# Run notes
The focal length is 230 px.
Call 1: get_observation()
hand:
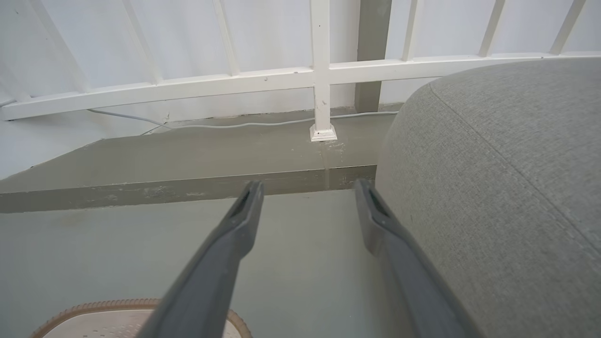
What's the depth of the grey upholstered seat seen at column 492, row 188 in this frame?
158 millimeters.
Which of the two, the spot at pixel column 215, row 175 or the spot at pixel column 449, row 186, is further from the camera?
The spot at pixel column 215, row 175.
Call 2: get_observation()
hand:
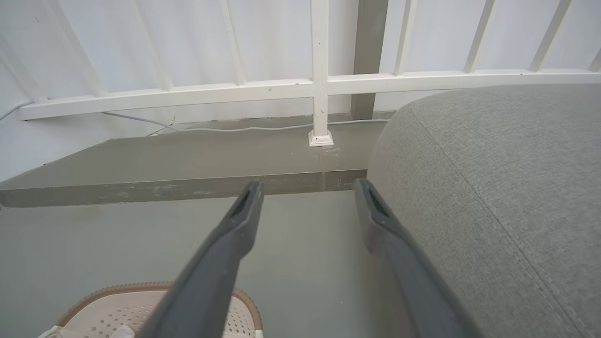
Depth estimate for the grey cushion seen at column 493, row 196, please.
180 millimeters.
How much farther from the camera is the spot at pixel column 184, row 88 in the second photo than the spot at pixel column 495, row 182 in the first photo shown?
447 millimeters.
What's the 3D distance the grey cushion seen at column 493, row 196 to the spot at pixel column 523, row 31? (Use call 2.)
828 millimeters.
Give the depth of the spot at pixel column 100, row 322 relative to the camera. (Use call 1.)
289 millimeters.
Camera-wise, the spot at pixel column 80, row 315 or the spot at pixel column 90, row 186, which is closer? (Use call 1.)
The spot at pixel column 80, row 315.
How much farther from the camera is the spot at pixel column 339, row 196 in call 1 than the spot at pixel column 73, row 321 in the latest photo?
265 millimeters.
